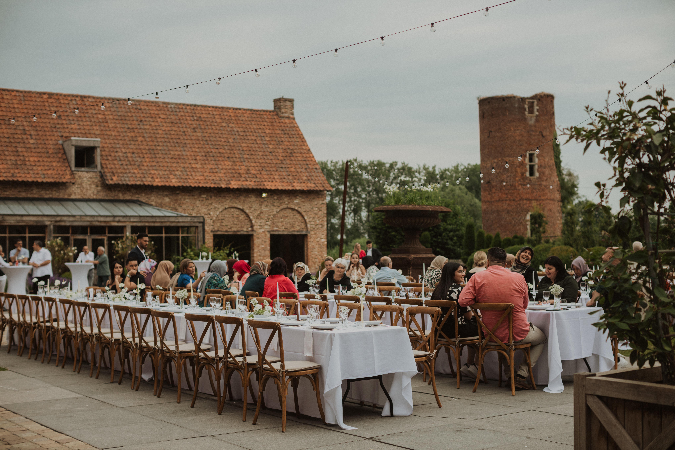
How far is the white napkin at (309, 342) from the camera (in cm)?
626.2
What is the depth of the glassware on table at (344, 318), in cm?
648.0
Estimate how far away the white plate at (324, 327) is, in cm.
639.5
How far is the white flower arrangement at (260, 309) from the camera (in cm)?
714.1
